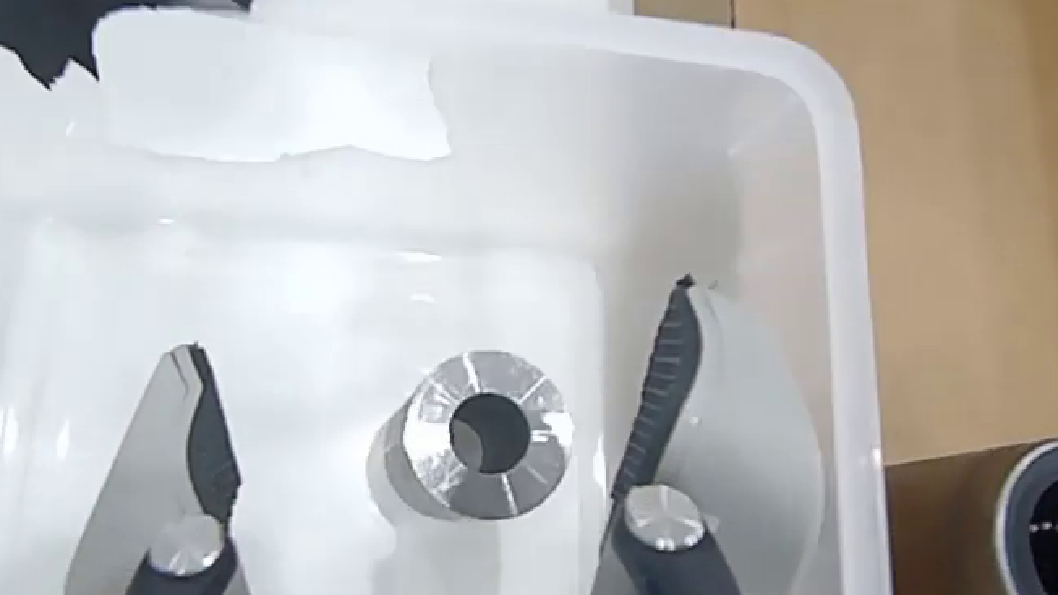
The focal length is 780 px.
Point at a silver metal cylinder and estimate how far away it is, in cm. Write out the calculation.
Location: (477, 446)
Edge pixels: (416, 388), (543, 499)
Span in the image = √((543 − 416)² + (499 − 388)²) = 169 px
Actual span ≈ 3.7 cm
Depth = focal length × actual span / span in the image = 780 × 3.7 / 169 = 17.1 cm
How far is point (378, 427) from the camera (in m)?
0.220
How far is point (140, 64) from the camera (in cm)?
15.5
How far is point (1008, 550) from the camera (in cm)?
16.1
